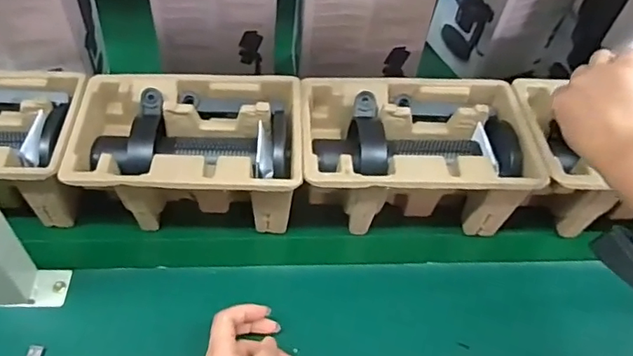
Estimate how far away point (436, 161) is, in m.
0.514
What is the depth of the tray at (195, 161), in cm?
55.8
